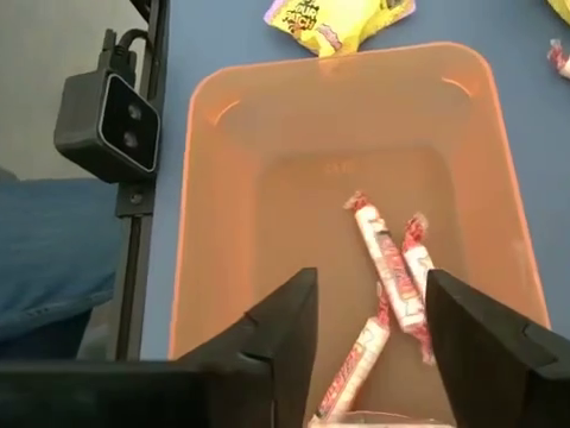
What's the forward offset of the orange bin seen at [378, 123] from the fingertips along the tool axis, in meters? 0.112 m from the fingertips.
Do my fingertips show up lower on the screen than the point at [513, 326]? No.
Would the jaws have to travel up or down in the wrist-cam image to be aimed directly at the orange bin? Looks like up.
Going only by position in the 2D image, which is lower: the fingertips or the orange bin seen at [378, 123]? The fingertips are lower in the 2D image.
